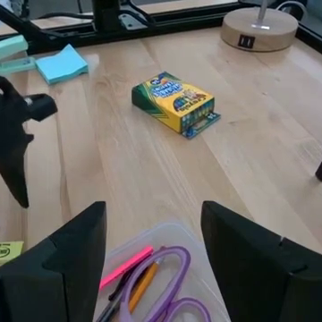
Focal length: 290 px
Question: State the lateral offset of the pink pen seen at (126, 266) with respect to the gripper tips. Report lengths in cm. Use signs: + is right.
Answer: -1.0

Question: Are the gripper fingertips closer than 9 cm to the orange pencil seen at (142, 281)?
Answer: no

